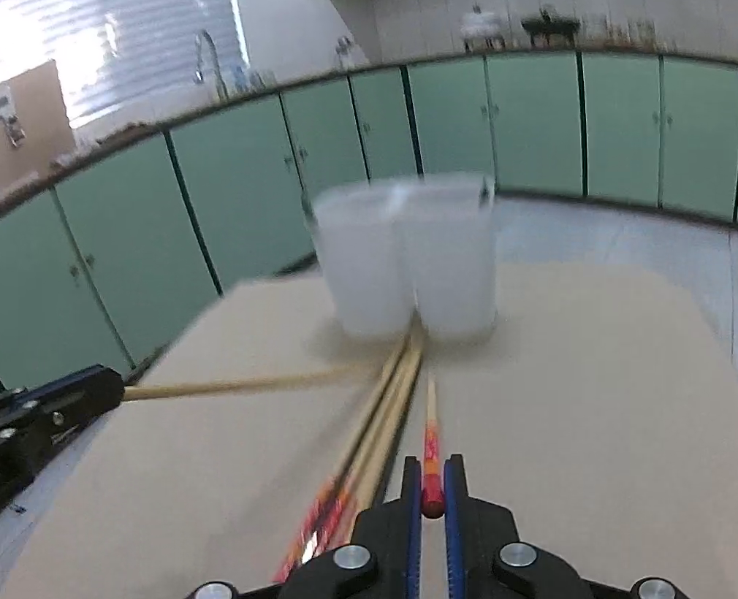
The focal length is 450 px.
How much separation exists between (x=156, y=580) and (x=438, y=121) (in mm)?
2412

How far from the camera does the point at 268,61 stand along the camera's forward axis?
2.22 m

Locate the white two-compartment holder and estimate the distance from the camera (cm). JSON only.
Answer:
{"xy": [410, 266], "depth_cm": 36.5}

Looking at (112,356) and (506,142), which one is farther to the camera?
(506,142)

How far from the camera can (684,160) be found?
1.54 metres

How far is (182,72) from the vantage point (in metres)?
1.86

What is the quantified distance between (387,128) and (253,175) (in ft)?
2.90

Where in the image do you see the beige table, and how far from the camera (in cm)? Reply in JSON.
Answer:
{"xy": [614, 441], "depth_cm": 24.9}

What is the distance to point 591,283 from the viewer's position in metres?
0.42

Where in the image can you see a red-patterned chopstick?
(432, 434)

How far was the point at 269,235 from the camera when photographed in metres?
1.78

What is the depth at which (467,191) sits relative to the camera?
36.7 cm

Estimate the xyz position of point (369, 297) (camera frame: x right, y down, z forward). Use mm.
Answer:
(0, -2, 389)

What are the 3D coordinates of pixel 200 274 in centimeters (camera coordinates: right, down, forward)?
(-62.7, -10.4, 159.0)

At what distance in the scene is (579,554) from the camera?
19.1 cm

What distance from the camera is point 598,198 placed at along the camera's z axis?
1.93m

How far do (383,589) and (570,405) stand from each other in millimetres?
265

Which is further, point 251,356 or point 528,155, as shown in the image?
point 528,155

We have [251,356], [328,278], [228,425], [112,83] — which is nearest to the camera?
[228,425]

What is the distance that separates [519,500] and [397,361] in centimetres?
16.9
